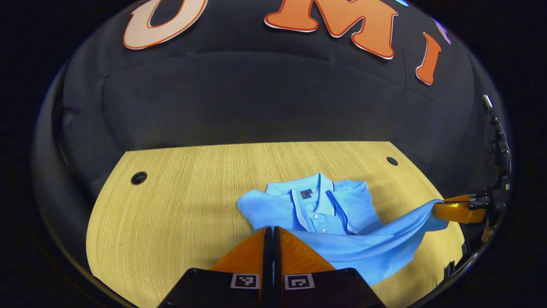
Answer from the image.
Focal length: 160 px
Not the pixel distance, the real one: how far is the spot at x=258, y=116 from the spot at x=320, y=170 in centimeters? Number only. 23.8
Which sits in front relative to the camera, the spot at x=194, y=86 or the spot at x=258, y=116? spot at x=194, y=86
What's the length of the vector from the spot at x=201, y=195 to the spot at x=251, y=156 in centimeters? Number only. 19.2
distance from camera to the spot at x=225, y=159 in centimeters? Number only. 43.5
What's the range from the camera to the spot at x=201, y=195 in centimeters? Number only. 32.4
